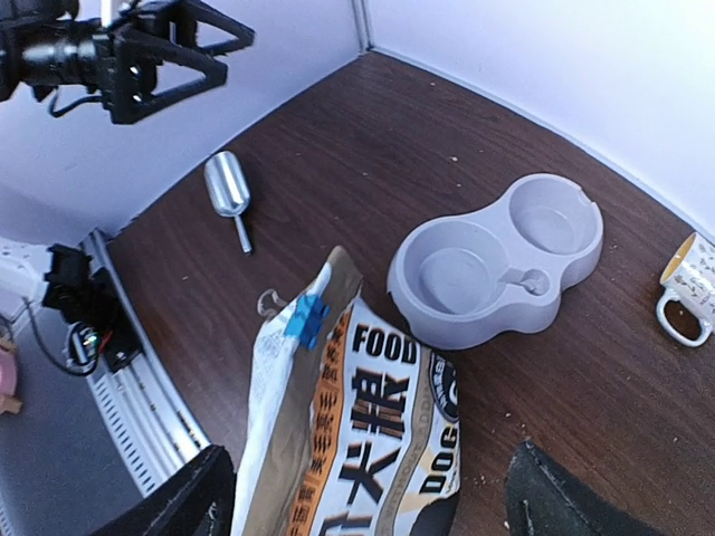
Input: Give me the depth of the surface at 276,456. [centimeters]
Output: 15.4 cm.
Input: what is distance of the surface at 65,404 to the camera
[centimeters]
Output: 43.9 cm.
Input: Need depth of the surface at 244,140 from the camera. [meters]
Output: 0.664 m.
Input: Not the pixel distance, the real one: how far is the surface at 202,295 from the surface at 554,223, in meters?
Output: 0.505 m.
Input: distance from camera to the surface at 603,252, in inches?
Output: 17.7 in.
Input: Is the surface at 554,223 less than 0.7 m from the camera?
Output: Yes.
